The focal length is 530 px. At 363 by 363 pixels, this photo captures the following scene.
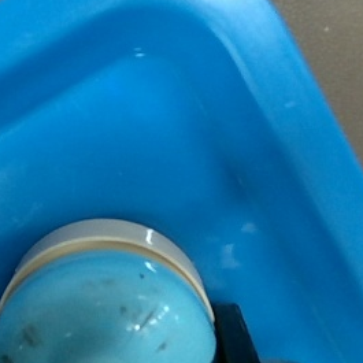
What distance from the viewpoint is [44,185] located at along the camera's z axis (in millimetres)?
149

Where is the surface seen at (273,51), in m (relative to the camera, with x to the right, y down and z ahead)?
(0.020, -0.029, 0.116)

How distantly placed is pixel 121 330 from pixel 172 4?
0.07 meters

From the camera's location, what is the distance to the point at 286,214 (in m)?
0.14

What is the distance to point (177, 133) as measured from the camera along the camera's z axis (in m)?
0.15

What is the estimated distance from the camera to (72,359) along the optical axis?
0.12m

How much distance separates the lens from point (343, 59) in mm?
151

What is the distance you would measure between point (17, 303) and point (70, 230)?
0.03m

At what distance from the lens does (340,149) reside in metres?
0.12

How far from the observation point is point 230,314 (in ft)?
0.49

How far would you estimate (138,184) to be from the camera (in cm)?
15.1

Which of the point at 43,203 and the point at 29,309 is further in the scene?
the point at 43,203

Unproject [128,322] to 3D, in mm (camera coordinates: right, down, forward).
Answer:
(-12, 31, 118)

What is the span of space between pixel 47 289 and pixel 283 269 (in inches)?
2.80

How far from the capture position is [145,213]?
153 millimetres

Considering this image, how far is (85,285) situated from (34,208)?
1.56 inches

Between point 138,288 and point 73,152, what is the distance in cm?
4.7

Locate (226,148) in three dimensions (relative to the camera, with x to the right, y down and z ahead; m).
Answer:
(0.012, -0.009, 0.149)

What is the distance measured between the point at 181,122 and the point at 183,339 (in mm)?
58

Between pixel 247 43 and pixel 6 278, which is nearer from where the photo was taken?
pixel 247 43

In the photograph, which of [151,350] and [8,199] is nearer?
[151,350]
